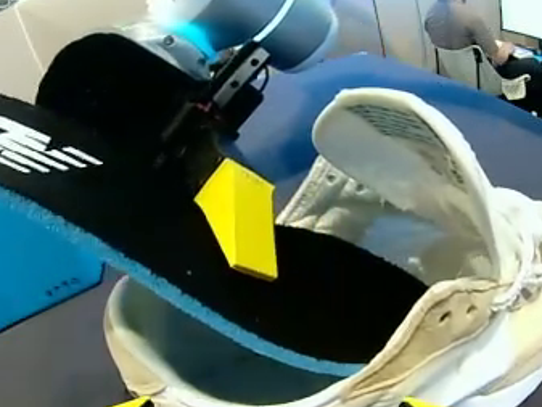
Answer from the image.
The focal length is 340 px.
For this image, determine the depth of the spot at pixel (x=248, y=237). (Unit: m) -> 0.111
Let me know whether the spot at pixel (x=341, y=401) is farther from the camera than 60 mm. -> yes
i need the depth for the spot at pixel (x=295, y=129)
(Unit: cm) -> 51.3
